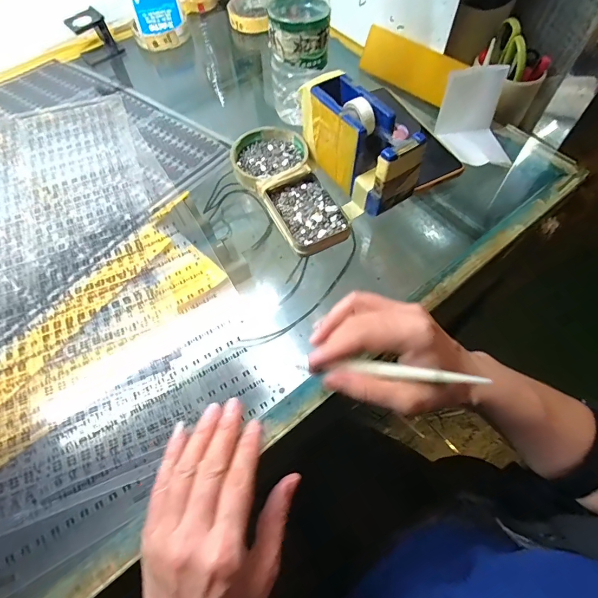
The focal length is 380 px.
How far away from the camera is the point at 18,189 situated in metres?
0.408

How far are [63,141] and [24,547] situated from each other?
41.2 cm

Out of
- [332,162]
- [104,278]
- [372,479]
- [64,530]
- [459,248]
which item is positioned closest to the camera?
[64,530]

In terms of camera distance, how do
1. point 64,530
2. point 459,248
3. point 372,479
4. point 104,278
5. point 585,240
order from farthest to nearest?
point 585,240 → point 459,248 → point 372,479 → point 104,278 → point 64,530

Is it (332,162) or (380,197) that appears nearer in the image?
(380,197)

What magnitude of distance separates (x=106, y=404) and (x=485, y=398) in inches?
11.37

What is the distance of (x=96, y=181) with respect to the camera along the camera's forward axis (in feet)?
1.341

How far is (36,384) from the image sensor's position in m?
0.298

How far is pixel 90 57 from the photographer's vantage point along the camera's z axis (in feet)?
1.829

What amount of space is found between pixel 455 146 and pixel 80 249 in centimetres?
41.3

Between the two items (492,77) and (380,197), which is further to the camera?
(492,77)

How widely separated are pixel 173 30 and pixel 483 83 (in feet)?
1.444

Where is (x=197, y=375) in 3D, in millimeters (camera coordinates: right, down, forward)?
(-81, 61, 300)

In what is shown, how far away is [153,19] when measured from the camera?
549 mm

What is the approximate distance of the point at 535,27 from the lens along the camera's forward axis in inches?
18.22

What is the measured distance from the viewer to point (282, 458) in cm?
47.1

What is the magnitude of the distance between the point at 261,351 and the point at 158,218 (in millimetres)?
184

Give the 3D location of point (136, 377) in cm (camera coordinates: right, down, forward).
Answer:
(-12.9, 6.3, 29.8)

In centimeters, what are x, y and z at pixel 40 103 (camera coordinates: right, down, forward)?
(-33.5, -25.4, 48.6)

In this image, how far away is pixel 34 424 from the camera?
284 millimetres

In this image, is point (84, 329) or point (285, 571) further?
point (285, 571)

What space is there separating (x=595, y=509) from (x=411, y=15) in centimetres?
55.2

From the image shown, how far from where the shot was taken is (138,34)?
0.550 m
